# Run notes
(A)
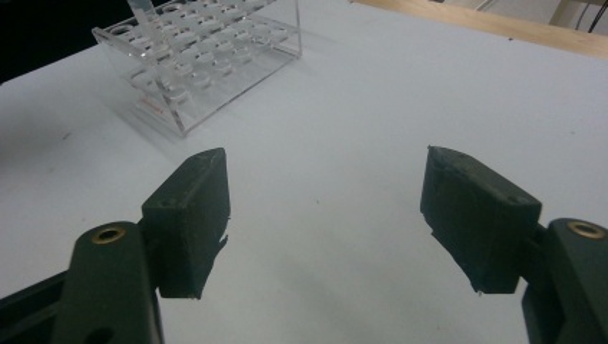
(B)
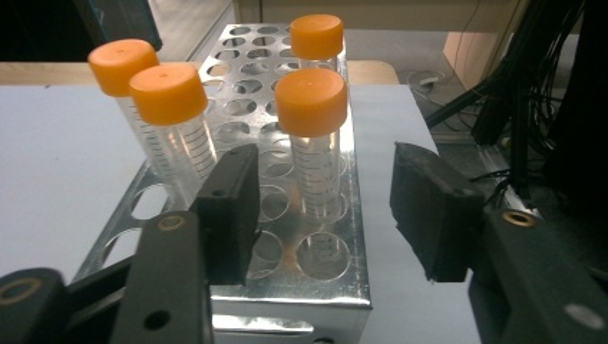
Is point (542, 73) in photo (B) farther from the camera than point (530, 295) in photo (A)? Yes
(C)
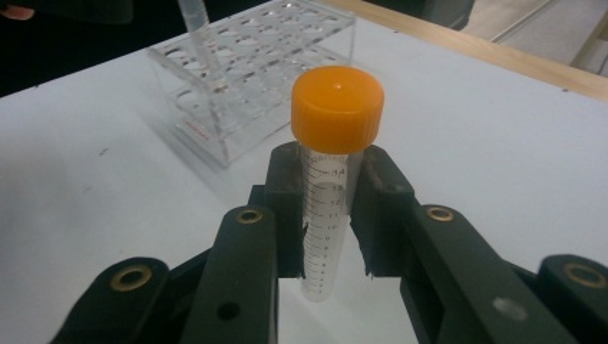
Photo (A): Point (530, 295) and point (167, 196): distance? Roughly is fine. 8 cm
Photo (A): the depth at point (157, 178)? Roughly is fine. 23 cm
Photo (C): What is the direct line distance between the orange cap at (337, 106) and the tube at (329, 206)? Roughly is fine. 4 cm
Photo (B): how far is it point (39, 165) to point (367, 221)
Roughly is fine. 27 cm
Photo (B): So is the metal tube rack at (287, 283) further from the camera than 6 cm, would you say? Yes
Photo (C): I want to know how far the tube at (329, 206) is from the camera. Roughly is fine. 9 cm
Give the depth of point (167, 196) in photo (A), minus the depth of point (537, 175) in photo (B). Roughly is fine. -106 cm
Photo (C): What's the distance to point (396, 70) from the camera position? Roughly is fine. 34 cm
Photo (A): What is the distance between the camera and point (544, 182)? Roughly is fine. 20 cm
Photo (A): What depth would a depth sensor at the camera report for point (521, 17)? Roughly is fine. 175 cm
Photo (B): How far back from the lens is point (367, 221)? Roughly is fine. 21 cm
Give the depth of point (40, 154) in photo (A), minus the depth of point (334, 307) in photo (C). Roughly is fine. 8 cm
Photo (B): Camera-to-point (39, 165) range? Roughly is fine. 25 cm
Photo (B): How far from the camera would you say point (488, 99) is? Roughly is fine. 121 cm
